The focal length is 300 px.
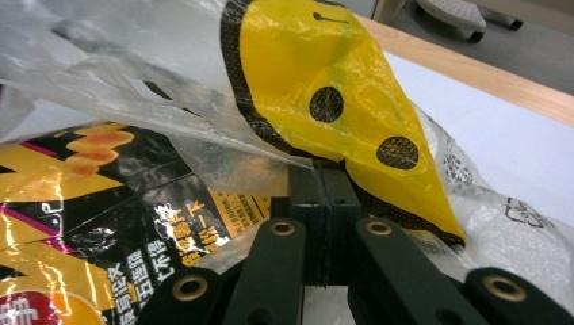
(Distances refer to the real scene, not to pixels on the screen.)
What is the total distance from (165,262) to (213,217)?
2.3 centimetres

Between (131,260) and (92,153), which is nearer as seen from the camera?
(131,260)

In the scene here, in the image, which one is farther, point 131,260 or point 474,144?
point 474,144

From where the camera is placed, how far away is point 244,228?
105 mm

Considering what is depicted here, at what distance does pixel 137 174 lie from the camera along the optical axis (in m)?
0.126

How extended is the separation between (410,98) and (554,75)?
1.674m

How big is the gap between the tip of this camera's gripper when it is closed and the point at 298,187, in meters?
0.026

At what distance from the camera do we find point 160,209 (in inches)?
4.63

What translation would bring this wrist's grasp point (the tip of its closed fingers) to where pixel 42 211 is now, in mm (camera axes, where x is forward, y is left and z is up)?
(1, 104, -13)

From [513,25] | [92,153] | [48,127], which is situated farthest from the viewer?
[513,25]

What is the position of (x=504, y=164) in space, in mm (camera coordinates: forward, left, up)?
(232, -173, -2)

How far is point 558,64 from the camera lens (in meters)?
1.469

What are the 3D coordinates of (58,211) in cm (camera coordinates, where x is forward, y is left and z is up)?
(11.4, 8.9, -2.0)

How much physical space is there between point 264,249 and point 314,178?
0.036 metres

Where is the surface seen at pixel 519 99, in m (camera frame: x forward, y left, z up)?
(0.307, -0.245, 0.066)

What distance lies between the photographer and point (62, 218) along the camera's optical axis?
4.46 inches

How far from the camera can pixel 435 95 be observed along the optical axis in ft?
0.918

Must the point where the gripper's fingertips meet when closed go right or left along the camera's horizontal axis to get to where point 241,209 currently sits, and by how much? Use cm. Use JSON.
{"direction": "left", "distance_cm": 2.4}

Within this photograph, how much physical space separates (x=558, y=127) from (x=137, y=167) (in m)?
0.345

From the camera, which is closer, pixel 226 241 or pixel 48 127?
pixel 226 241

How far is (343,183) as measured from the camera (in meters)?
0.089

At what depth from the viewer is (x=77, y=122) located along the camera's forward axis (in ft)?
0.703

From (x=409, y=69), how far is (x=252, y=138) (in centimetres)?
26.5

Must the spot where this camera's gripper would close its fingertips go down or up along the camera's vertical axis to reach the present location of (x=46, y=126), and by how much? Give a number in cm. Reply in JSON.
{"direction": "up", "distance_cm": 3.2}

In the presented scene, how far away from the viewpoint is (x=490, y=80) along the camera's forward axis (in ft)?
1.064

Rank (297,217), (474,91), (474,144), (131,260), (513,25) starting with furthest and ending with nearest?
(513,25)
(474,91)
(474,144)
(131,260)
(297,217)

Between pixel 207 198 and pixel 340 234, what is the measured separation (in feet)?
0.167
